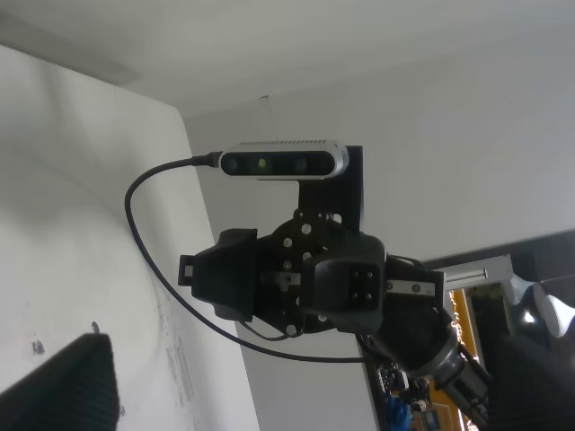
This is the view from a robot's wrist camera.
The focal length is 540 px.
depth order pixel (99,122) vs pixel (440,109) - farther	Pixel (440,109)
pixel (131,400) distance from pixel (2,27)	31.9cm
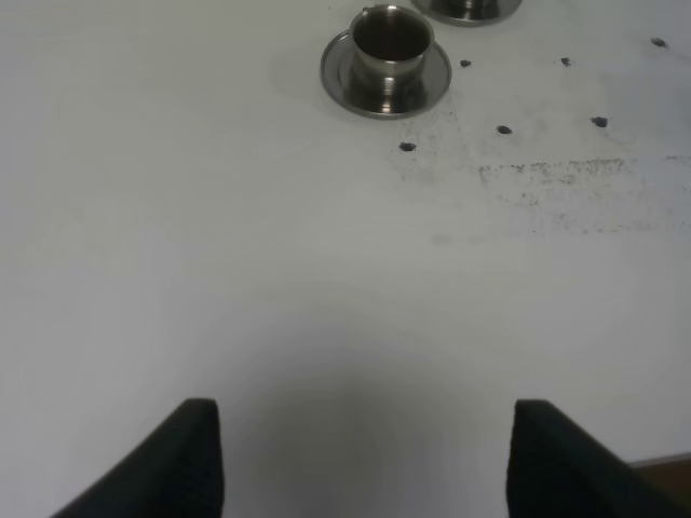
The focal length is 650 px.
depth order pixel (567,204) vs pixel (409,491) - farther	Pixel (567,204)
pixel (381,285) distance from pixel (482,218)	8.3cm
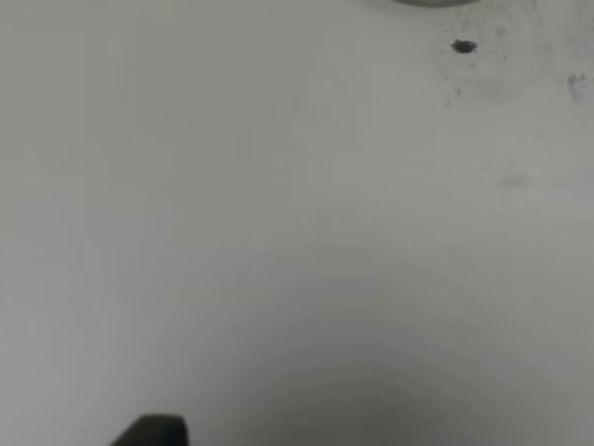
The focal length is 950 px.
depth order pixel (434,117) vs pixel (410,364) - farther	Pixel (434,117)
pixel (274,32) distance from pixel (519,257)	15.8cm
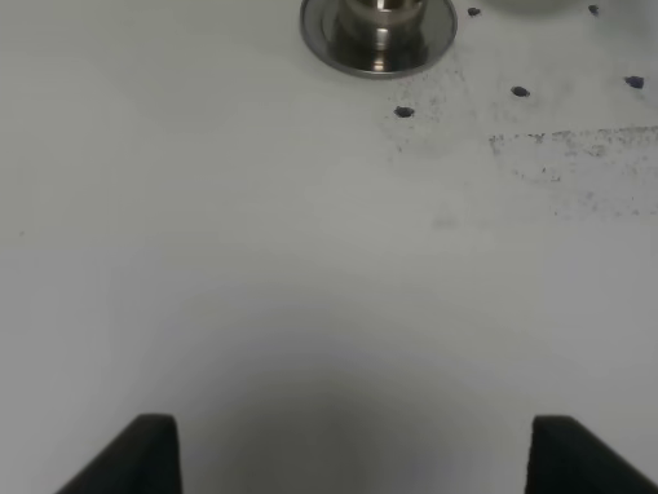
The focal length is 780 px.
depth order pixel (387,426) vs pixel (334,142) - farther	Pixel (334,142)
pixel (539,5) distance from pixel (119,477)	46.9cm
